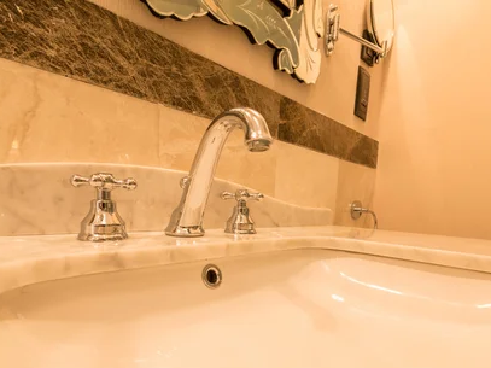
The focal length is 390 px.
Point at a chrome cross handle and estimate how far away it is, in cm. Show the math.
Location: (103, 208)
Edge pixels: (103, 240), (104, 173)
Size in the image = √((104 - 103)² + (240 - 173)²) = 67 px
Real size ≈ 7.2 cm
Distance = focal length · real size / size in the image = 390 · 7.2 / 67 = 41.9 cm
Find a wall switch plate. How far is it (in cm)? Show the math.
Location: (362, 94)
Edge pixels: (361, 118), (363, 68)
Size in the image = √((363 - 361)² + (118 - 68)²) = 50 px
Real size ≈ 13.7 cm
Distance = focal length · real size / size in the image = 390 · 13.7 / 50 = 106.9 cm
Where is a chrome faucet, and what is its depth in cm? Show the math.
Location: (209, 164)
Edge pixels: (169, 235), (251, 109)
Size in the image = √((251 - 169)² + (235 - 109)²) = 150 px
Real size ≈ 17.4 cm
Distance = focal length · real size / size in the image = 390 · 17.4 / 150 = 45.2 cm
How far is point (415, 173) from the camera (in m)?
1.176
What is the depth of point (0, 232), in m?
0.408
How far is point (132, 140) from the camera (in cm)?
52.5
